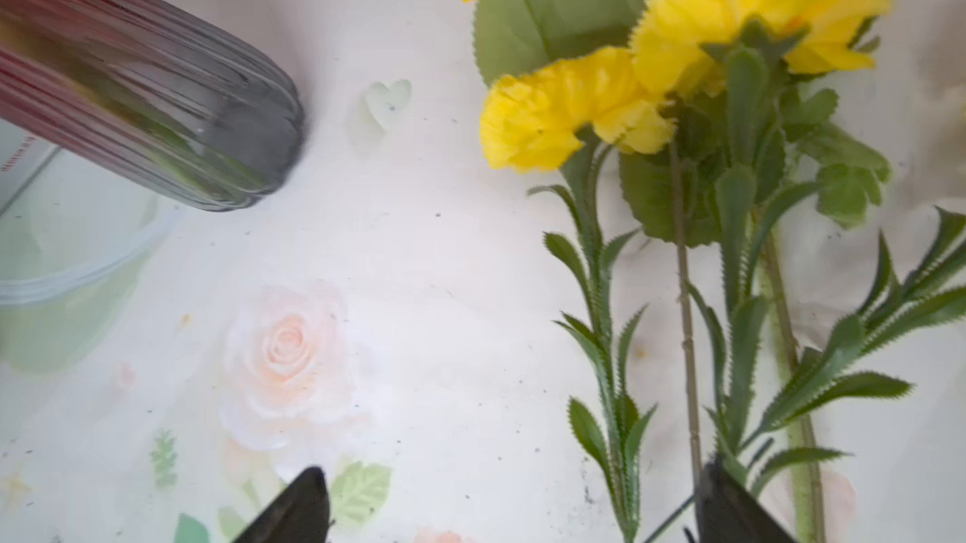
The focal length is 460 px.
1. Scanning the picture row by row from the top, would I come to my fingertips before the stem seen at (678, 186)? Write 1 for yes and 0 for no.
0
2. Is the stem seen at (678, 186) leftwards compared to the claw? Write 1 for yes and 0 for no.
0
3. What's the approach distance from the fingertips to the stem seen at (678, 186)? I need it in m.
0.116 metres
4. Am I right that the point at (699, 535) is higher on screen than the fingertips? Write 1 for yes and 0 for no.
0
